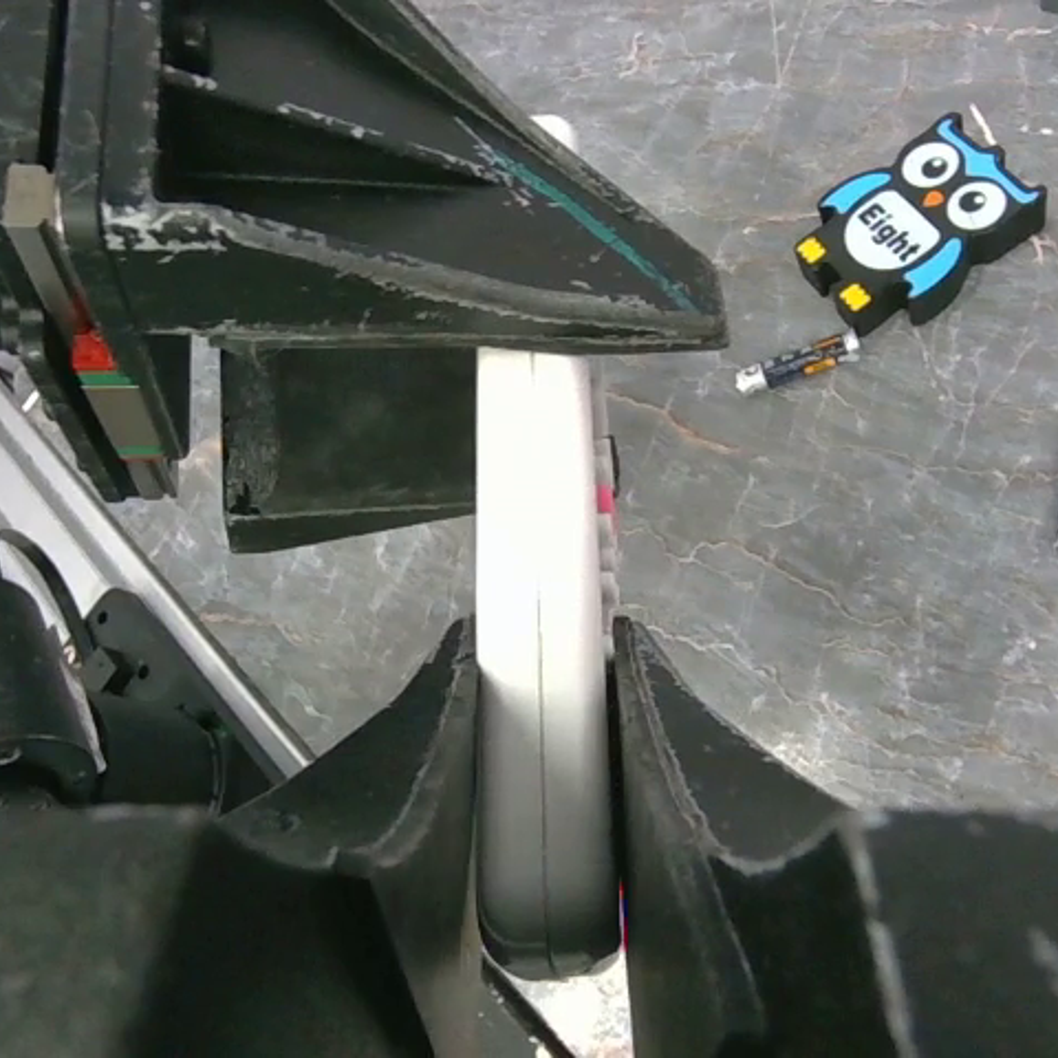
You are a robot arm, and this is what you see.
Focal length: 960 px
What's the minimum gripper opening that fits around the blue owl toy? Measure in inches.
2.7
